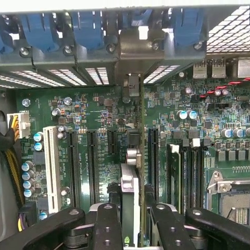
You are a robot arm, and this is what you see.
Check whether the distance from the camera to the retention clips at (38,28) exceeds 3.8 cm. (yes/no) yes
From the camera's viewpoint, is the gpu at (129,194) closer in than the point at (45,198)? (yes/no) yes
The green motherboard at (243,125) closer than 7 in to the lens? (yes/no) no
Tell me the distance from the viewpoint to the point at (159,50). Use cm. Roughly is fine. 10
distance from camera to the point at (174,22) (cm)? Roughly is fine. 8
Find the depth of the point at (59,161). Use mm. 207
